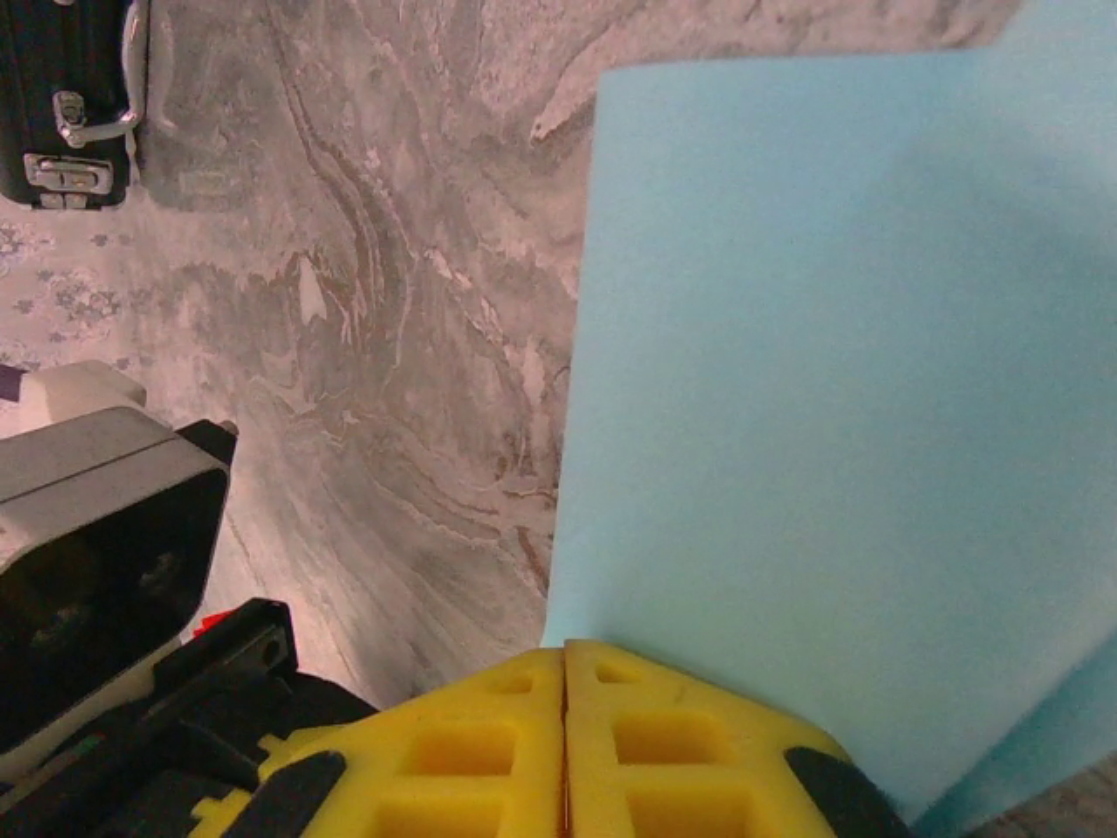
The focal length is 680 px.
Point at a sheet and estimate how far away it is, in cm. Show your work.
Pixel: (838, 404)
Edges: (829, 60), (829, 732)
Apparent span = 732 - 60 = 672 px
Actual span: about 6.1 cm
Distance = focal length * actual span / apparent span = 680 * 6.1 / 672 = 6.2 cm
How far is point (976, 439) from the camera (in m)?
0.051
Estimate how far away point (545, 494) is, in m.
0.104
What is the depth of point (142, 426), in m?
0.116
